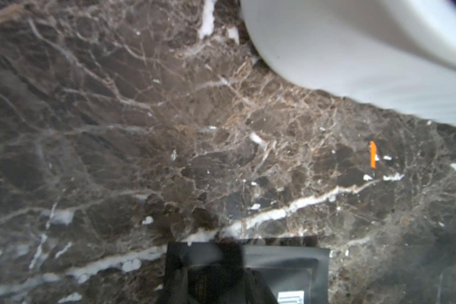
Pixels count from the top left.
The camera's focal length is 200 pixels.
Of the two candidates, the tiny orange scrap at <373, 153> and the black tea bag at <297, 271>, the one nearest the TCP is the black tea bag.
